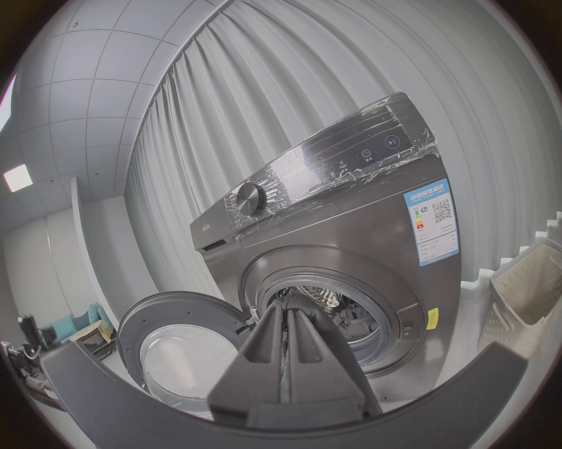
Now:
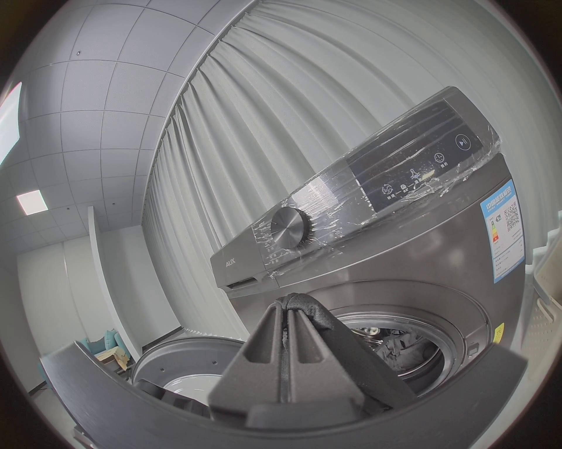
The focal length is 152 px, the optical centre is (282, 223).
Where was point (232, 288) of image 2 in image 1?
[207, 250]
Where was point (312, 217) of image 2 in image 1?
[267, 191]
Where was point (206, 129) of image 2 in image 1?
[195, 101]
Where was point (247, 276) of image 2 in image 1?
[218, 238]
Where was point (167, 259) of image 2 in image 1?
[149, 230]
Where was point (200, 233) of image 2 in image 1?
[183, 204]
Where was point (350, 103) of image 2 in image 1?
[337, 92]
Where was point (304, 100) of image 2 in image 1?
[293, 83]
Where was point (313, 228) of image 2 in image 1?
[267, 200]
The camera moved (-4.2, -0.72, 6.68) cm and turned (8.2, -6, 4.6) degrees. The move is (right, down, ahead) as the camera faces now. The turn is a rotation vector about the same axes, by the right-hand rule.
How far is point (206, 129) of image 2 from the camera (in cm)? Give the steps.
Match in image 1: (195, 101)
Lens distortion: too large to triangulate
Depth: about 108.4 cm
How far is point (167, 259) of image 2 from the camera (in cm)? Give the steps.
Match in image 1: (149, 230)
Lens distortion: too large to triangulate
Depth: about 224.2 cm
